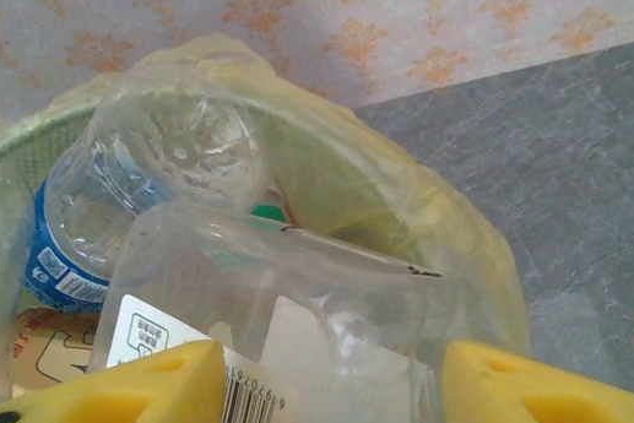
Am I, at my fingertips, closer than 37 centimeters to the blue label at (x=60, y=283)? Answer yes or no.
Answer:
Yes.
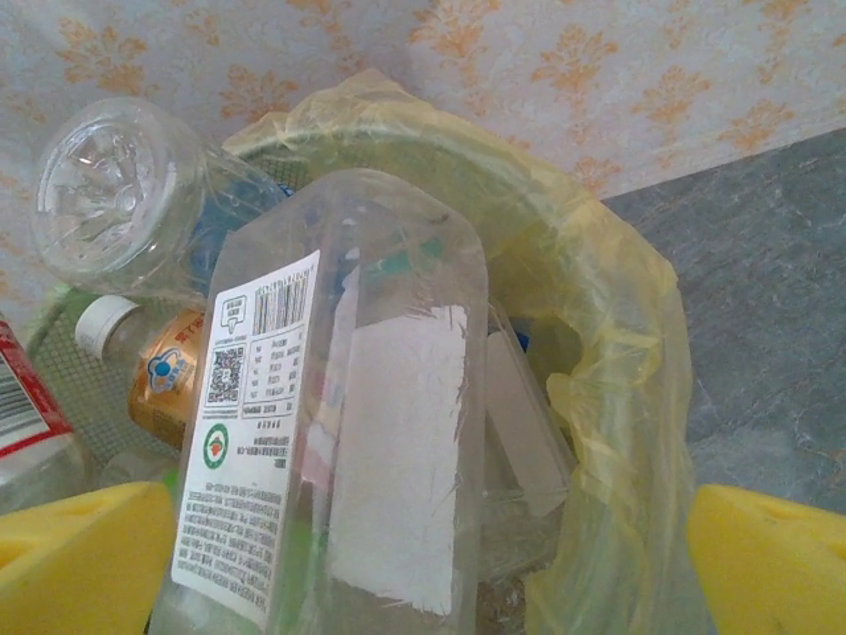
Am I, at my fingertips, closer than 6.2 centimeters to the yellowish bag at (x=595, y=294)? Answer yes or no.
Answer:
No.
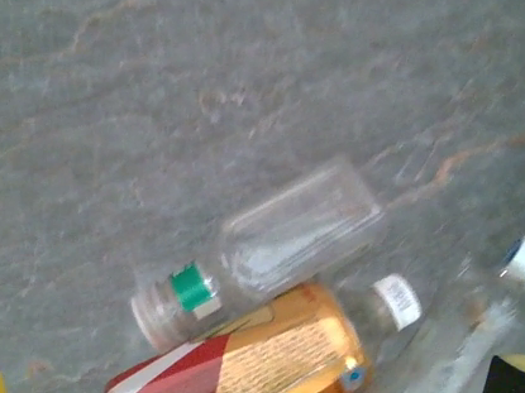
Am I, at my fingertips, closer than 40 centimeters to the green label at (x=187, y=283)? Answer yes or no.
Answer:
Yes.
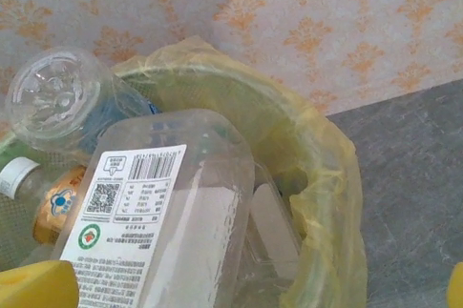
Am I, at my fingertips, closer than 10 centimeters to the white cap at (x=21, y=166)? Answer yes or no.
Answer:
No.
